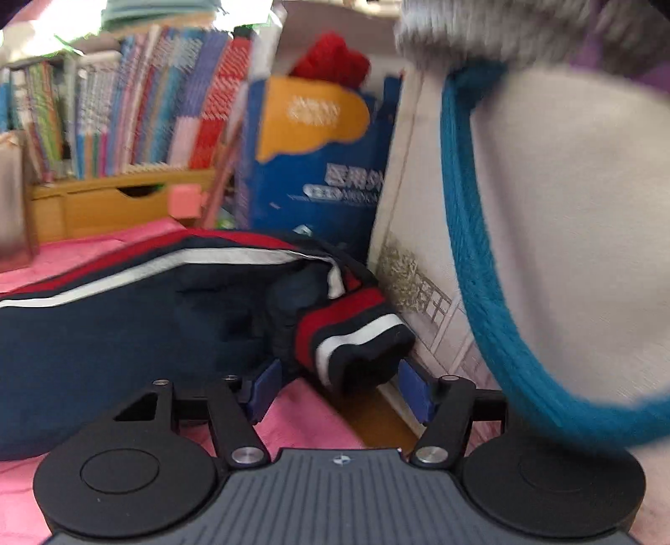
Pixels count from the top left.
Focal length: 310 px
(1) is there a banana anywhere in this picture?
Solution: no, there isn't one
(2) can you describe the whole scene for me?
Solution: a dark navy garment with red and white stripes lies on a pink surface, with a black and grey gripper in front of it. behind it there are books on a wooden shelf and a blue package with a yellow patch. on the right, a thick teal cord loops down in front of something pale.
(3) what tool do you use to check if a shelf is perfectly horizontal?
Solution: a spirit level
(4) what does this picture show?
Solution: a gripper's view of a cluttered desk with a folded dark garment on a pink surface and a row of books behind it.
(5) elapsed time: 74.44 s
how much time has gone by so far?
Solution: 74.44 seconds have gone by.
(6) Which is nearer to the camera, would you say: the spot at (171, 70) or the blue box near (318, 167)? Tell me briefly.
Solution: The blue box near (318, 167) is nearer.
